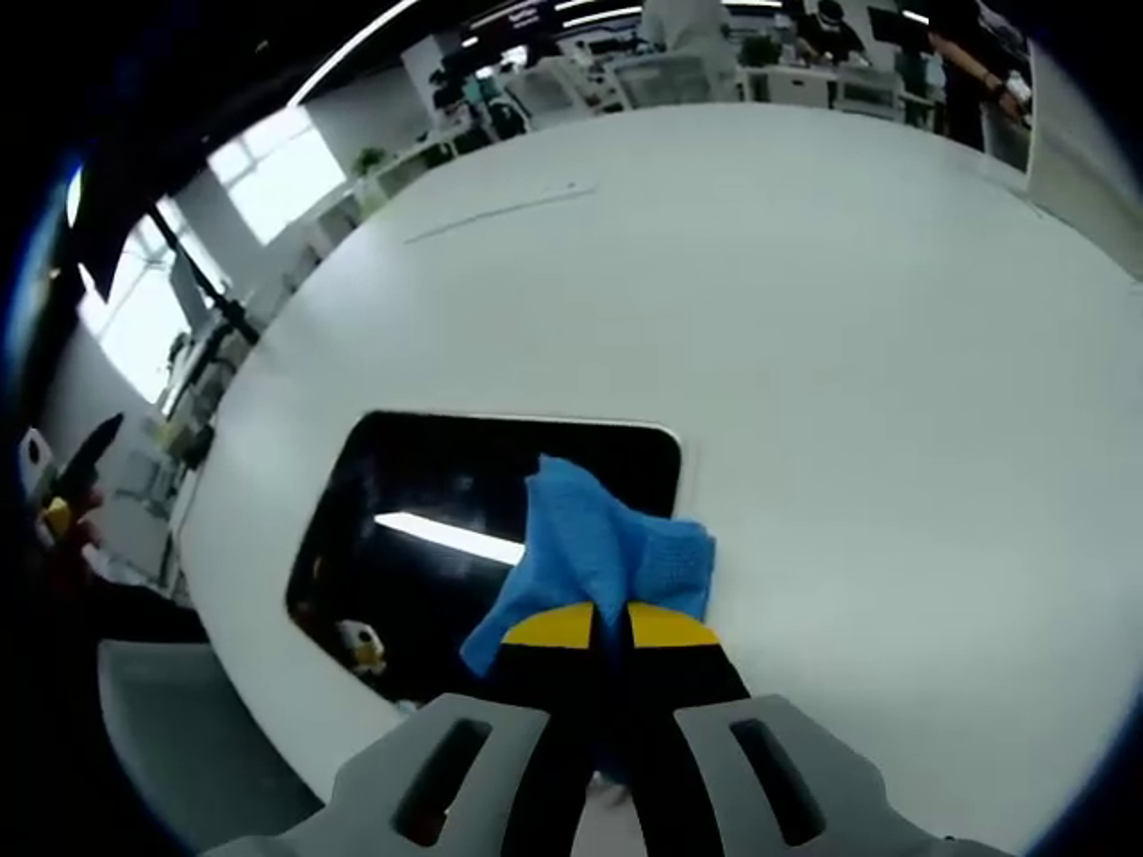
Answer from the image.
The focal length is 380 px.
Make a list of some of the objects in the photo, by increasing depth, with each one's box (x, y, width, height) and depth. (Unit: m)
black tablet: [288, 412, 392, 291]; 0.172 m
green potted plant: [354, 146, 34, 31]; 2.733 m

